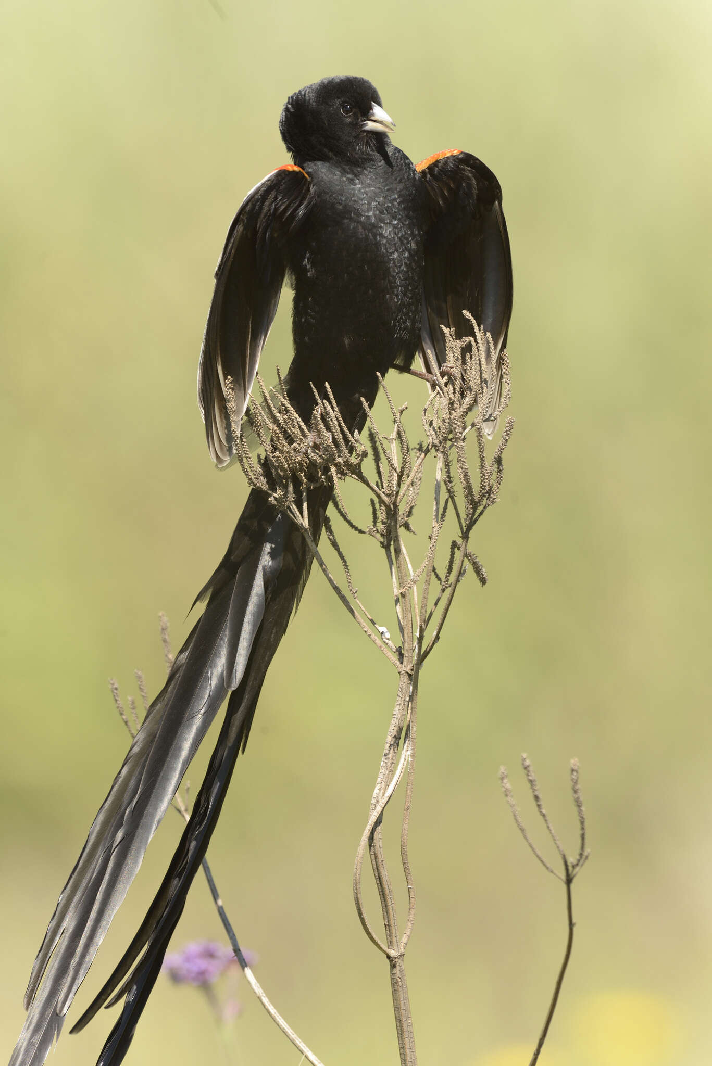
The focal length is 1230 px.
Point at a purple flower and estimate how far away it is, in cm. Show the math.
Location: (199, 963)
Edges: (164, 970), (246, 952)
Size in pixels = sqrt((246 - 164)^2 + (970 - 952)^2) = 84 px
Actual size: about 2.8 cm
Distance from the camera = focal length * actual size / size in pixels = 1230 * 2.8 / 84 = 41.0 cm
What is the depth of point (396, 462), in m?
0.352
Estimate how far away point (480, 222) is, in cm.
44.5
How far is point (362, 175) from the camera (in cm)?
42.8
